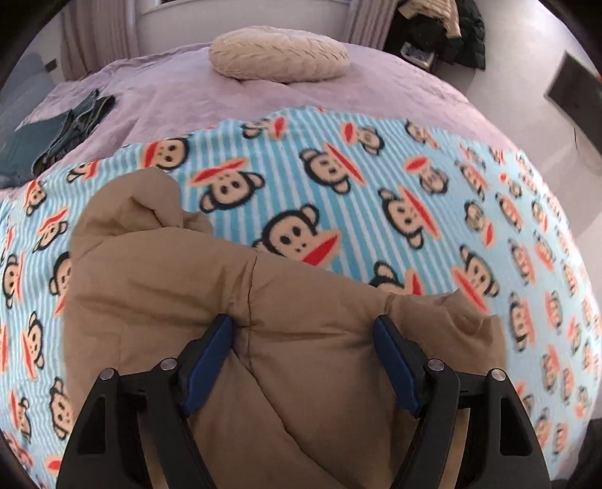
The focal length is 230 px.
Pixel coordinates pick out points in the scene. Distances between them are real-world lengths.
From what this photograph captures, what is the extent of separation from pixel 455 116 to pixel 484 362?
0.689 meters

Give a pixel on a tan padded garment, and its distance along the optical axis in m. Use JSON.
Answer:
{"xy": [169, 271], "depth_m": 0.108}

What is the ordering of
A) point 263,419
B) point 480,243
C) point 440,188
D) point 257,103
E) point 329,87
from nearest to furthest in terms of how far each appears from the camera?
1. point 263,419
2. point 480,243
3. point 440,188
4. point 257,103
5. point 329,87

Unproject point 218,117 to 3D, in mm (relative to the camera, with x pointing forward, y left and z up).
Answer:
(313, 138, 227)

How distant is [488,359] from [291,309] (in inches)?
4.51

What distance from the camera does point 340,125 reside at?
1.033 feet

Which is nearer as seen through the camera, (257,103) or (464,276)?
(464,276)

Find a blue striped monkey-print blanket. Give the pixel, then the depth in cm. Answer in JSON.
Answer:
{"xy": [376, 196], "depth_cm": 25.5}

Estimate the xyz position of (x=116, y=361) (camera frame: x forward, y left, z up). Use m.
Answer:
(0.087, 0.102, -0.057)

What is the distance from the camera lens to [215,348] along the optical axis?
0.083 m

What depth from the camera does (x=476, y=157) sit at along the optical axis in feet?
1.185

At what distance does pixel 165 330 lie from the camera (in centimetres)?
10.6

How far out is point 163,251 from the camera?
11.3 cm

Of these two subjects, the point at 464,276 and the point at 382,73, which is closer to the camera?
the point at 464,276

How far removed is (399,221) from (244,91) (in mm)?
388

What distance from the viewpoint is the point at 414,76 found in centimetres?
59.8

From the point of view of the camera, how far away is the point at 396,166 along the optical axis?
0.289 meters

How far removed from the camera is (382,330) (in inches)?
3.78

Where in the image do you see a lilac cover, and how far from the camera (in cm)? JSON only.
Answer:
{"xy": [225, 94], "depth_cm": 35.9}

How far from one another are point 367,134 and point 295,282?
30.5 cm

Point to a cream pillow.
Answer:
(278, 54)
